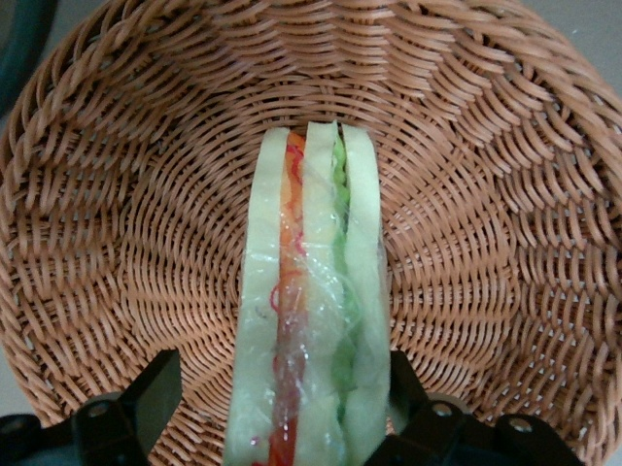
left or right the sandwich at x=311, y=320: right
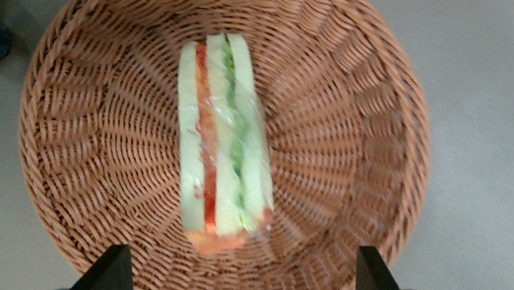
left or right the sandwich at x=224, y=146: left
